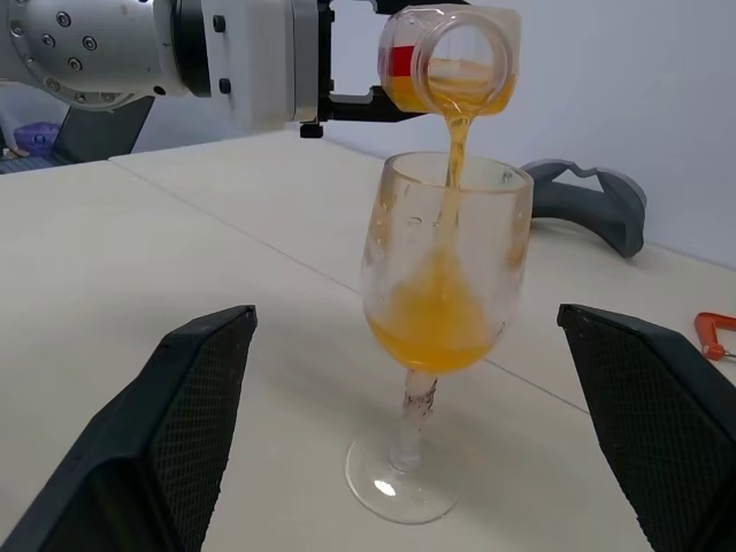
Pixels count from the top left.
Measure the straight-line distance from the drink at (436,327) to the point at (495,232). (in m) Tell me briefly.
Going straight from the drink at (436,327) to the point at (495,232) covers 0.044 m.
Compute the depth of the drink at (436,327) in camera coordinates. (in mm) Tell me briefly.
The camera is separated from the drink at (436,327) by 181 mm.
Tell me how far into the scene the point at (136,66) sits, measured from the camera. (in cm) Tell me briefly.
The point at (136,66) sits 19.6 cm from the camera.
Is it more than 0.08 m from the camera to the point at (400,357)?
yep
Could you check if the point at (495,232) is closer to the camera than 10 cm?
nope
